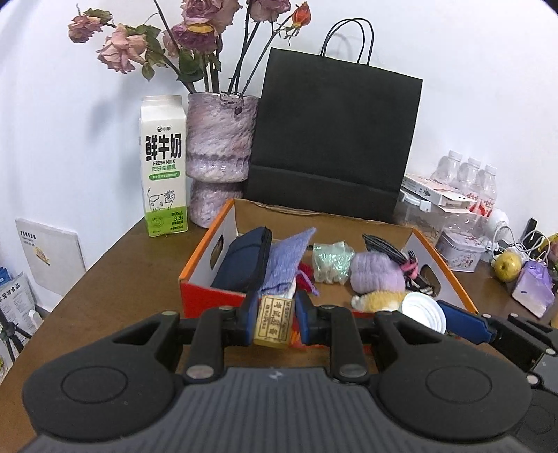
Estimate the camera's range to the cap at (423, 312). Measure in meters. Depth: 0.154 m.
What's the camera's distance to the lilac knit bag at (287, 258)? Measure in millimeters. It's roughly 318 mm from the lens.
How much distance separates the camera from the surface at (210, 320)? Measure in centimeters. The camera is 8.9 cm from the surface at (210, 320).
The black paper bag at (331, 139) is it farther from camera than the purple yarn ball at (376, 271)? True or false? true
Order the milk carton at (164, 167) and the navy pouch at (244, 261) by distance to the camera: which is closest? It's the navy pouch.
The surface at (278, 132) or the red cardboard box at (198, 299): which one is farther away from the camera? Farther: the surface at (278, 132)
